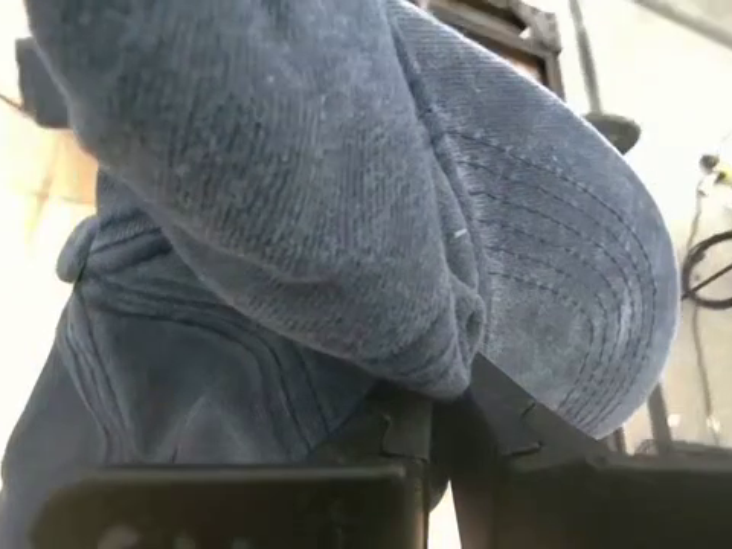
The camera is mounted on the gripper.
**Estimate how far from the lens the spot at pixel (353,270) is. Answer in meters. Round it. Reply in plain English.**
Approximately 0.07 metres.

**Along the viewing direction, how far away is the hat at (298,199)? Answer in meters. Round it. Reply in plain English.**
Looks like 0.07 metres.

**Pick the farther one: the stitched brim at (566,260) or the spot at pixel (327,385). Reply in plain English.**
Probably the stitched brim at (566,260).

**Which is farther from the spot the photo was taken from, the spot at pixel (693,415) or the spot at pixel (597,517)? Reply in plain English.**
It's the spot at pixel (693,415).

